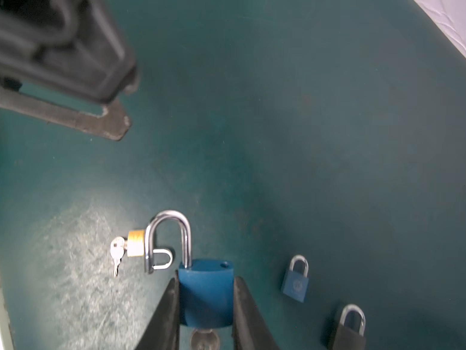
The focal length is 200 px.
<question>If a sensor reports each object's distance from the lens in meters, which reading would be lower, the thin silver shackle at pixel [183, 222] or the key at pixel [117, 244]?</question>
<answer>the thin silver shackle</answer>
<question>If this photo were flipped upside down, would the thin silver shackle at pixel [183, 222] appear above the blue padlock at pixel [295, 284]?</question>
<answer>no</answer>
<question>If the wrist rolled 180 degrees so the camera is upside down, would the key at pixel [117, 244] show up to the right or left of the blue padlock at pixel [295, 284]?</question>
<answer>right</answer>
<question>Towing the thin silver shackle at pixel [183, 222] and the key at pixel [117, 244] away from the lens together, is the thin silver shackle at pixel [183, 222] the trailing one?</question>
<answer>yes</answer>
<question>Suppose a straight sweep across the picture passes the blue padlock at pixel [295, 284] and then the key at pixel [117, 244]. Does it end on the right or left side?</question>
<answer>left</answer>
